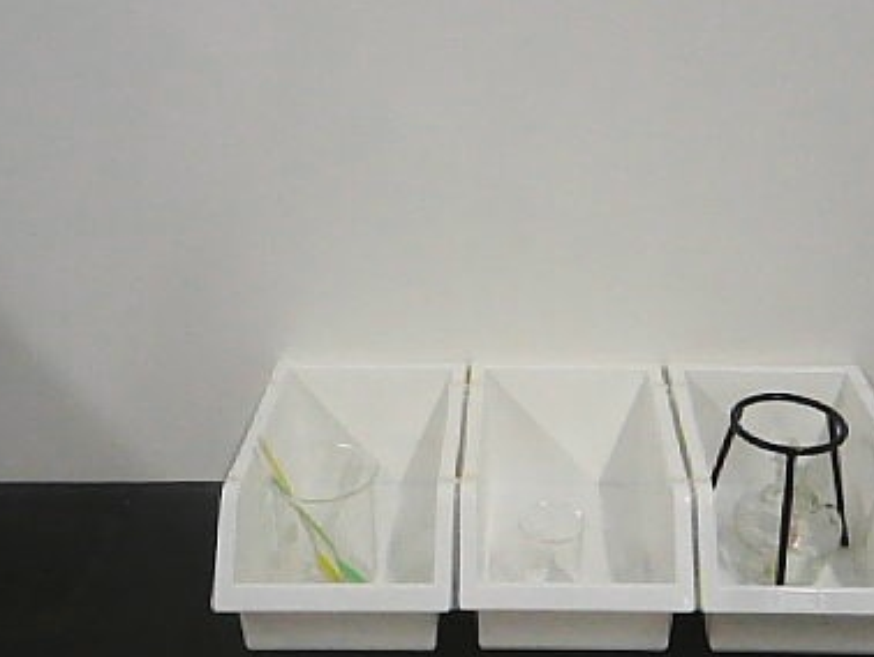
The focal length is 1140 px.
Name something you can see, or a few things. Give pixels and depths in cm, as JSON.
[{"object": "small clear glass beaker", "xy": [549, 530], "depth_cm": 88.4}, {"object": "clear glass flask", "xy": [754, 491], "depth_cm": 94.7}, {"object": "yellow green plastic dropper", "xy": [331, 558], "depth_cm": 84.6}, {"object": "black wire tripod stand", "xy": [787, 424], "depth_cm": 92.0}]
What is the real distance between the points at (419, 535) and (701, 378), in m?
0.257
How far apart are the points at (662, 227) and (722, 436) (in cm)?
18.0
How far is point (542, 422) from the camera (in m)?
0.929
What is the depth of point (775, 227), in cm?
86.8
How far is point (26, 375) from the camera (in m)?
0.934
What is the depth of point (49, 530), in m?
0.923
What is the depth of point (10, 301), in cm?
90.8
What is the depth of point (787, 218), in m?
0.867
